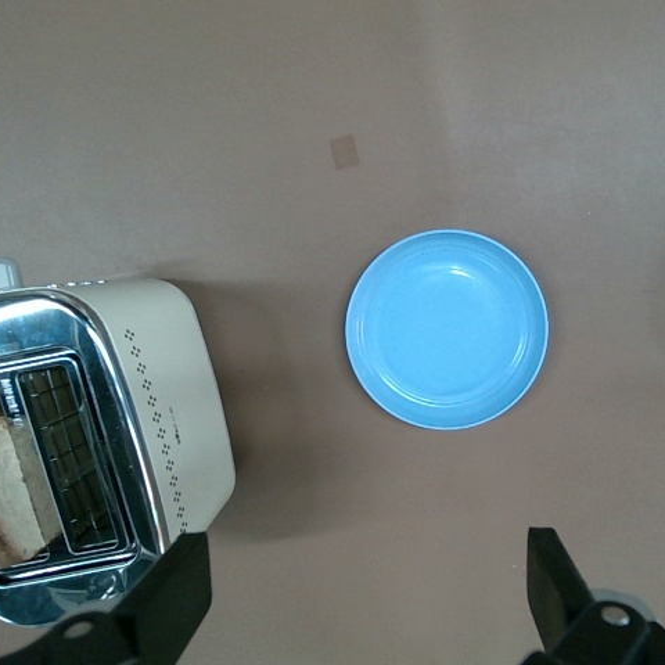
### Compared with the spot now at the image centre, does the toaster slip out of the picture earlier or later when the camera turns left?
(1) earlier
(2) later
(2) later

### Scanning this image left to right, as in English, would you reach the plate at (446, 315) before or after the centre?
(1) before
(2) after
(2) after

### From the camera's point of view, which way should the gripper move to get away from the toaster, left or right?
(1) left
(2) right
(2) right

